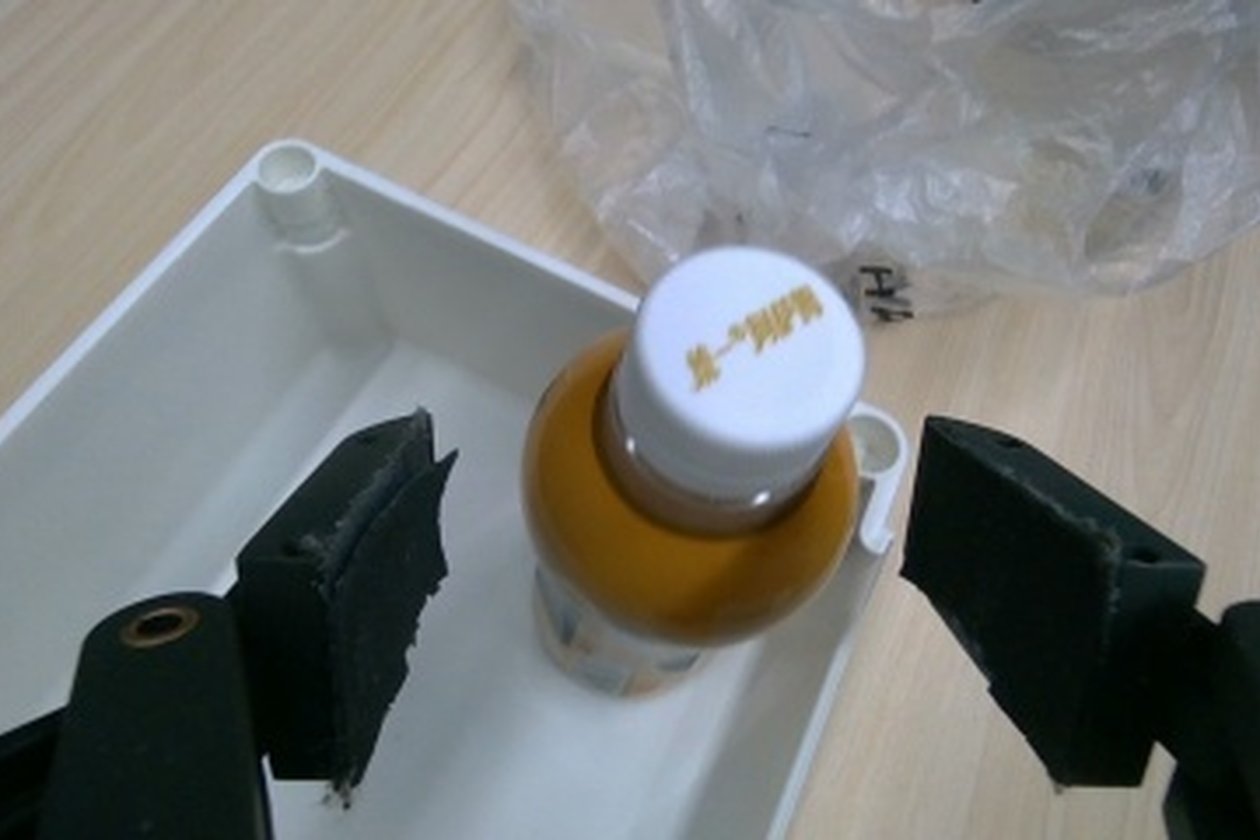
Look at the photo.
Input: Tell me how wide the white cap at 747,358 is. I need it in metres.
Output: around 0.028 metres
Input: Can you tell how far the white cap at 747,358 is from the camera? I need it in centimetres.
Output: around 9.4 centimetres
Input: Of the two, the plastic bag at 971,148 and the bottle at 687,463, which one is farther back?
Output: the plastic bag
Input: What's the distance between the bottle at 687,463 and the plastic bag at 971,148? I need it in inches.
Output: around 7.3 inches
